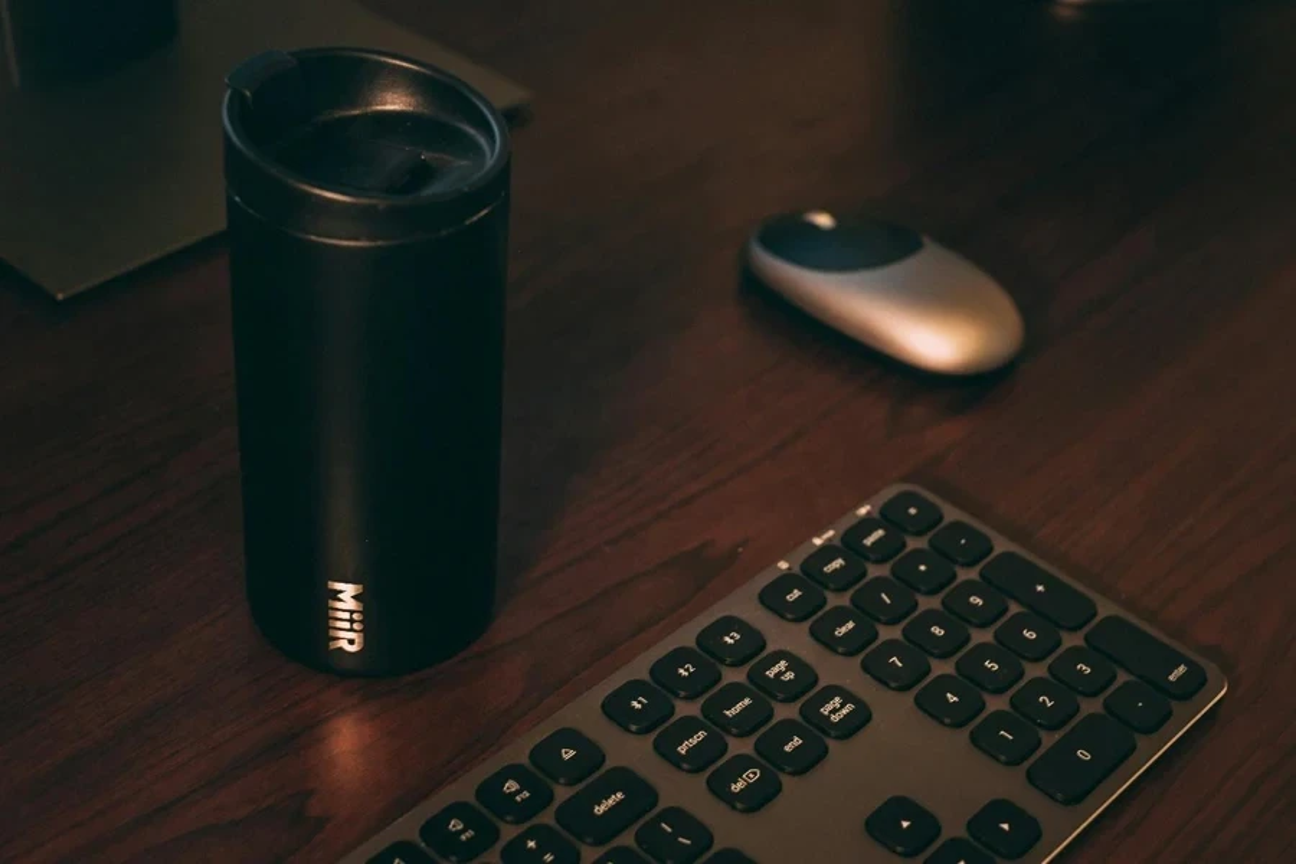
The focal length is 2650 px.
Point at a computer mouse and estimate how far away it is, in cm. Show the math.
Location: (887, 291)
Opposite edges: (752, 236), (1020, 343)
Size in pixels = sqrt((1020 - 752)**2 + (343 - 236)**2) = 289 px
True size ~ 9.5 cm
Depth = focal length * true size / size in pixels = 2650 * 9.5 / 289 = 87.1 cm
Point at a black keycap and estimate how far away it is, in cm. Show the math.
Location: (1146, 657)
Opposite edges: (1092, 627), (1200, 689)
Size in pixels = sqrt((1200 - 1092)**2 + (689 - 627)**2) = 125 px
True size ~ 3.5 cm
Depth = focal length * true size / size in pixels = 2650 * 3.5 / 125 = 74.2 cm
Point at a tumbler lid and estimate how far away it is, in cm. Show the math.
Location: (359, 146)
Opposite edges: (226, 126), (506, 166)
Size in pixels = sqrt((506 - 226)**2 + (166 - 126)**2) = 283 px
True size ~ 7.1 cm
Depth = focal length * true size / size in pixels = 2650 * 7.1 / 283 = 66.5 cm
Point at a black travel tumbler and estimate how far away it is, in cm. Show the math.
Location: (366, 352)
Opposite edges: (353, 49), (375, 671)
Size in pixels = sqrt((375 - 353)**2 + (671 - 49)**2) = 622 px
True size ~ 15.8 cm
Depth = focal length * true size / size in pixels = 2650 * 15.8 / 622 = 67.3 cm
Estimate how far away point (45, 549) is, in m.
0.761
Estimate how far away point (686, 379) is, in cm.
85.9
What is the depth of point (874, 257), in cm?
87.9
